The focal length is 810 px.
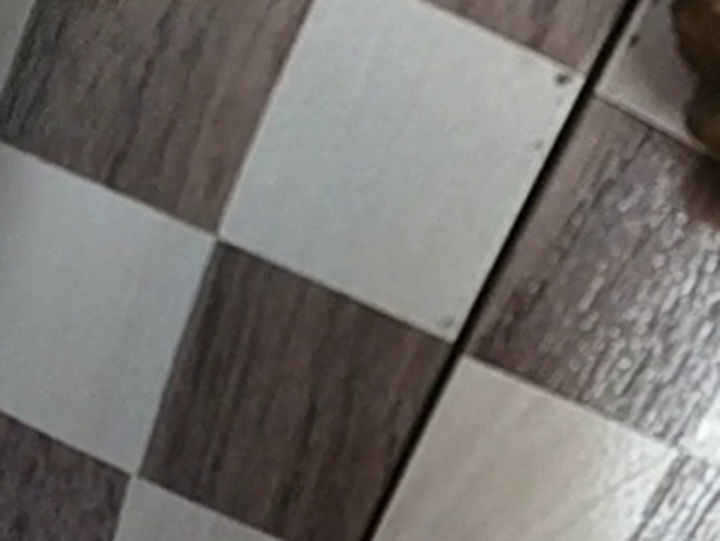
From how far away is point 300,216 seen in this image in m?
0.085

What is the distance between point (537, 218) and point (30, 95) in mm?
57

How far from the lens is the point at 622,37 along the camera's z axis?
0.078 metres

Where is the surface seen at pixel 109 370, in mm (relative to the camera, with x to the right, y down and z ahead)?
(-29, 11, 91)

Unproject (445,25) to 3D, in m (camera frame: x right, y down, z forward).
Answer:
(0.008, -0.025, 0.080)

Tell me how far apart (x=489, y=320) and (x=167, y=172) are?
38 mm

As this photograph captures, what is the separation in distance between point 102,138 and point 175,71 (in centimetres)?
1.1

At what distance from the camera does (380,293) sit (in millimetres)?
85

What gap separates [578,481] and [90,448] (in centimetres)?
5.8

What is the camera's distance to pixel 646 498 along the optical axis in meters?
0.087

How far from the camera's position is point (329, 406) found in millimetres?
89

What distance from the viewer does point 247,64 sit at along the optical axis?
0.271 feet

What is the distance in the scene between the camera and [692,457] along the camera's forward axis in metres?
0.085

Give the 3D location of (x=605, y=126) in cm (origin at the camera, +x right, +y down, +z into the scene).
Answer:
(2.4, -1.5, 8.0)

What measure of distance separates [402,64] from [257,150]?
0.017 m

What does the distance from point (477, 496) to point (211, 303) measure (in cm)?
3.7

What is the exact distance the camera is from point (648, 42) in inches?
3.05

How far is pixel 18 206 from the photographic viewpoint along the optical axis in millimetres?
89
